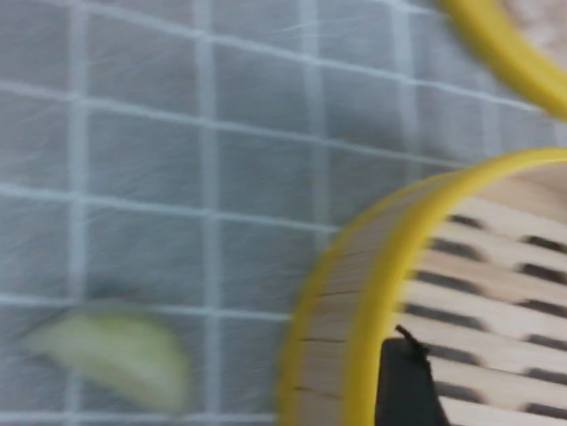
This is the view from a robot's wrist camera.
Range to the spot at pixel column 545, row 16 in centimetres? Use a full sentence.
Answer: The spot at pixel column 545, row 16 has a depth from the camera of 31.3 cm.
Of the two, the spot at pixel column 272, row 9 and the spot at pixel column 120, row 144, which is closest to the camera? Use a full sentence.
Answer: In the depth comparison of the spot at pixel column 272, row 9 and the spot at pixel column 120, row 144, the closer one is the spot at pixel column 120, row 144.
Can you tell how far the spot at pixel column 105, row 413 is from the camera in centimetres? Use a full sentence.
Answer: Measured from the camera, the spot at pixel column 105, row 413 is 21.6 cm away.
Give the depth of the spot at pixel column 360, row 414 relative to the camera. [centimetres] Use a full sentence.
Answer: From the viewpoint of this photo, the spot at pixel column 360, row 414 is 18.2 cm away.
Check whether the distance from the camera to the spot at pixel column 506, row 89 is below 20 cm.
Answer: no
